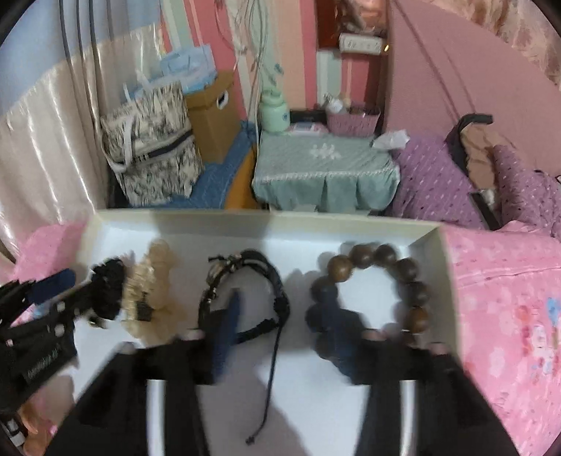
In this photo, of pixel (191, 326) and pixel (252, 76), the one closer to the camera is pixel (191, 326).
The camera sees pixel (179, 306) at a depth of 0.144 m.
Pixel (207, 242) is at a depth of 0.184 m.
From the lens, pixel (162, 201) is about 0.604 m away.
Pixel (126, 241) is at a depth of 0.194 m.
Pixel (269, 409) sits 0.113 m from the camera.
The straight-line distance between pixel (179, 306) and pixel (126, 241) is 0.108 m.
